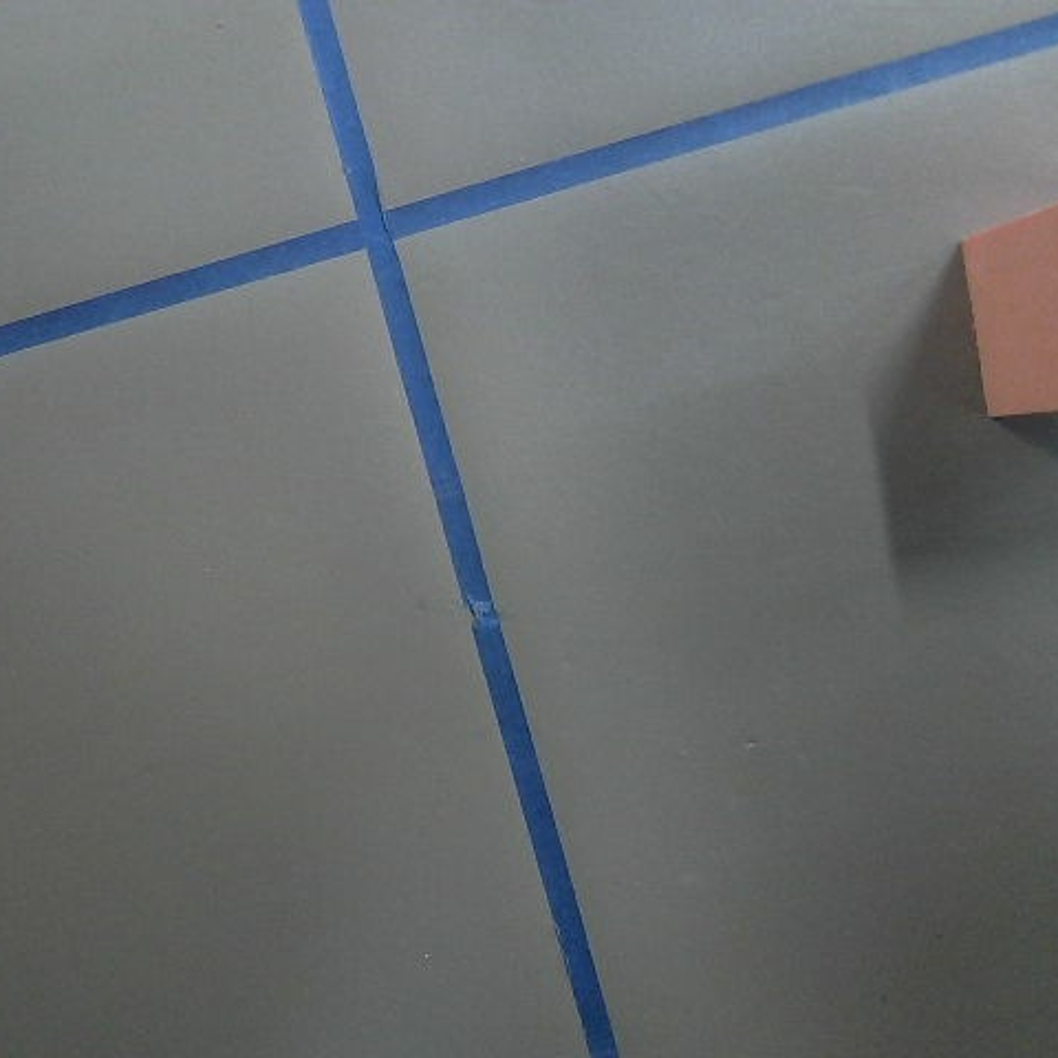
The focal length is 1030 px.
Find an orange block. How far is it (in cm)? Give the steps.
Position in the image: (1037, 265)
Endpoints: (1032, 214), (1032, 411)
Apparent size = 411 - 214 = 197 px
Actual size ≈ 5.8 cm
Depth = focal length * actual size / apparent size = 1030 * 5.8 / 197 = 30.3 cm
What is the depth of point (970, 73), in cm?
32.9
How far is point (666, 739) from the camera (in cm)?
35.2
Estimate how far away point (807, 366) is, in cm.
33.9
